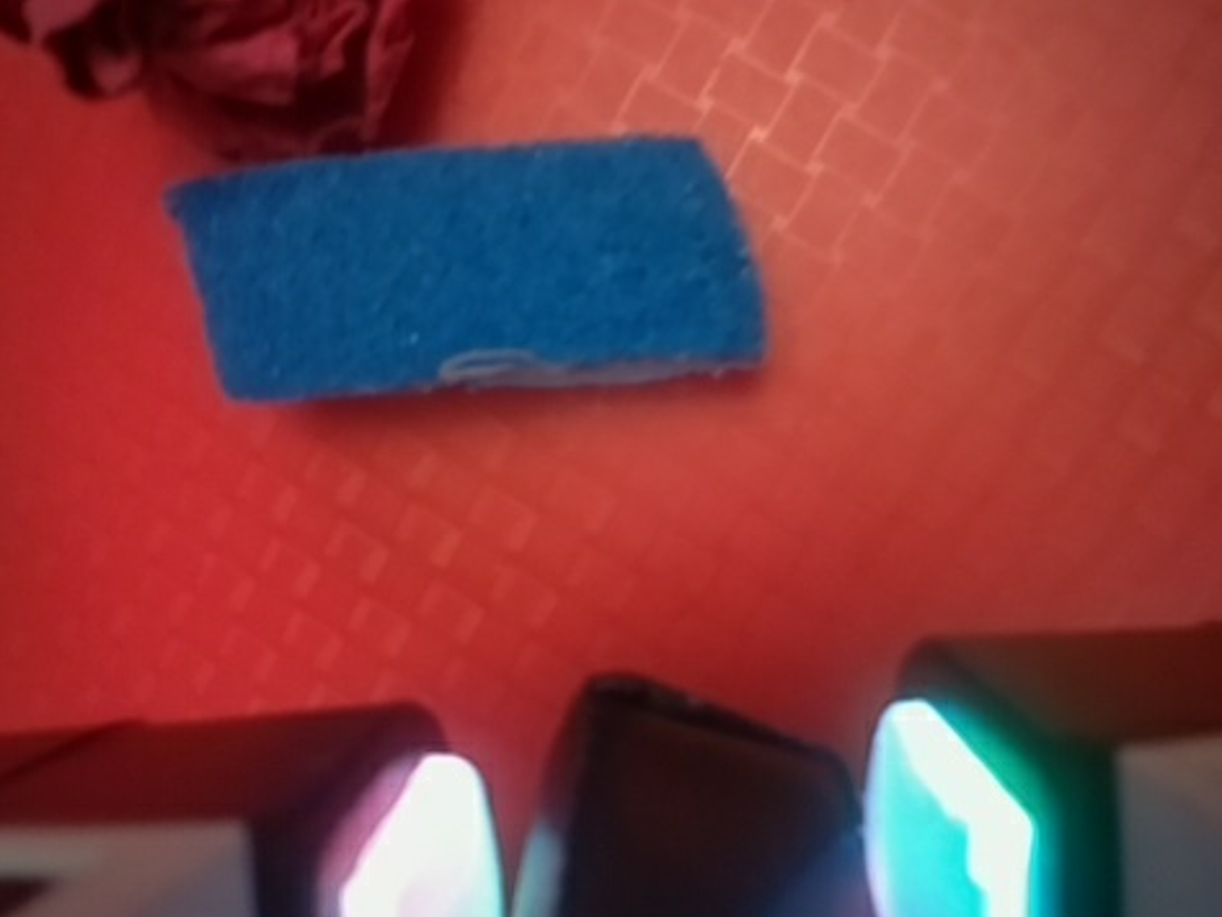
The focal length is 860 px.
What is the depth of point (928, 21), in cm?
10.2
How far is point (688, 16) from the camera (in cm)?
10.5
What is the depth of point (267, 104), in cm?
9.5
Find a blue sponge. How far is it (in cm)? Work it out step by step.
Pixel: (551, 264)
Opposite edges: (459, 151), (473, 383)
Size in pixels = √((473 − 459)² + (383 − 151)²) = 232 px
Actual size ≈ 2.5 cm
Depth = focal length × actual size ÷ size in pixels = 860 × 2.5 ÷ 232 = 9.3 cm
